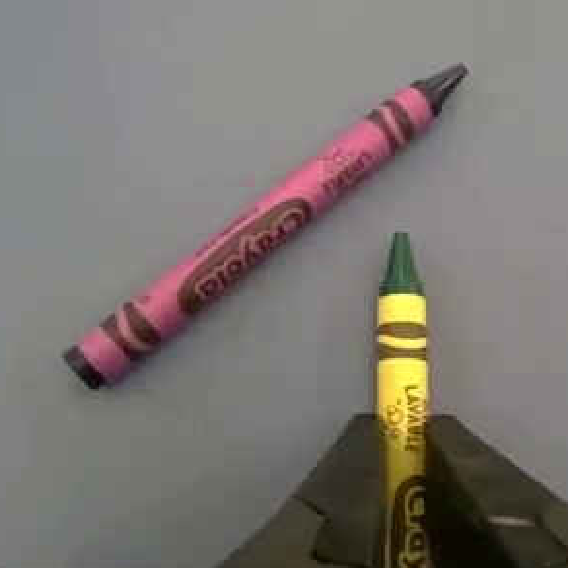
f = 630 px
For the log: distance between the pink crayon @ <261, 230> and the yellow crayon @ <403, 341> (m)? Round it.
Close to 0.03 m.
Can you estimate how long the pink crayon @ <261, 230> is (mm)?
Roughly 88 mm.
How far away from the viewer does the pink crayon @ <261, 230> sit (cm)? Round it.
The pink crayon @ <261, 230> sits about 11 cm away.
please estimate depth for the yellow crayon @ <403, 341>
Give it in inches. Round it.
Roughly 4 in from the viewpoint.
